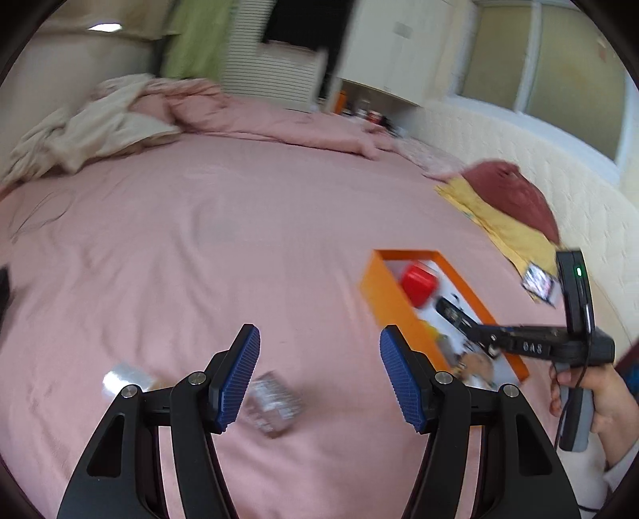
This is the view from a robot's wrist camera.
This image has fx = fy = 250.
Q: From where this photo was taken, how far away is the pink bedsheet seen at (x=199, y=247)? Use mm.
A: about 329 mm
